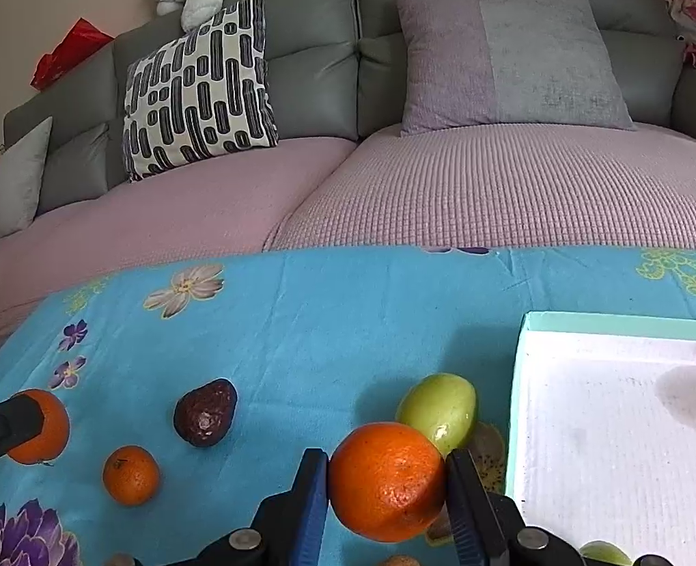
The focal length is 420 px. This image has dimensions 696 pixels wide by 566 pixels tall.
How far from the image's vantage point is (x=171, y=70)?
0.806 m

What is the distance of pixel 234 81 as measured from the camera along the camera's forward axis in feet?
2.603

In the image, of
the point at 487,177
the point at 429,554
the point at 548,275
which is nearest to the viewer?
the point at 429,554

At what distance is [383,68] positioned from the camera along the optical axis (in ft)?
2.750

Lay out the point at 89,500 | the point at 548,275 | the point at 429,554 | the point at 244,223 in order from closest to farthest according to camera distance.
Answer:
the point at 429,554, the point at 89,500, the point at 548,275, the point at 244,223

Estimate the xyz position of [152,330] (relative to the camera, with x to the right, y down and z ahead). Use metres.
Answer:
(-0.171, 0.036, 0.337)

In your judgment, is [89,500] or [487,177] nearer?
[89,500]

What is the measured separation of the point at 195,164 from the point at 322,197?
43.8cm

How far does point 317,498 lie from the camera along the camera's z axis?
0.316ft

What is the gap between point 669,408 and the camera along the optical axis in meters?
0.169

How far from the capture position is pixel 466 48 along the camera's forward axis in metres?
0.633

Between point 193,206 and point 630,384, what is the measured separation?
597 mm

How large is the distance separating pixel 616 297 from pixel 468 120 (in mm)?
482

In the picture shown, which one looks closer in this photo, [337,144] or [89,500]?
[89,500]

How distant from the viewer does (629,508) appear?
0.441ft

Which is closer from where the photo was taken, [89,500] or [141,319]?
[89,500]

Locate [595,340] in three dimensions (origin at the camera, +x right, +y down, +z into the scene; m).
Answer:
(0.140, 0.029, 0.207)

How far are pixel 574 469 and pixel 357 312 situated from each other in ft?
0.593

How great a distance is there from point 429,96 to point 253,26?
470 millimetres

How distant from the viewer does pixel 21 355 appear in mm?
361

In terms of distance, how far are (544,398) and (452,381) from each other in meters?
0.056

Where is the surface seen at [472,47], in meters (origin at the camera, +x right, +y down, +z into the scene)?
(0.203, -0.421, 0.628)

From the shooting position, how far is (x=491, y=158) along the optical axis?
1.646 feet
